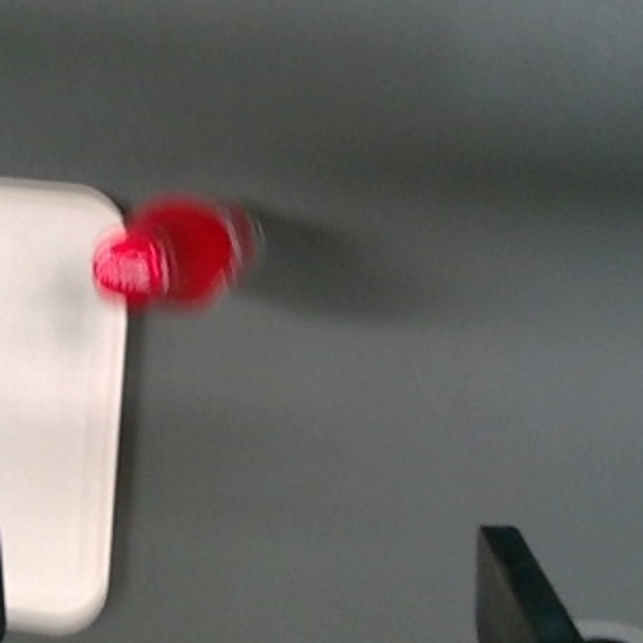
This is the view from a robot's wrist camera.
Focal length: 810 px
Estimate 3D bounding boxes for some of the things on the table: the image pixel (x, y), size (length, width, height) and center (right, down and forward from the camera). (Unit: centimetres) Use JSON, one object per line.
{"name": "red bottle", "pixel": [174, 249], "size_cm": [5.1, 4.3, 16.5], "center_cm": [-5.7, -3.7, 38.1]}

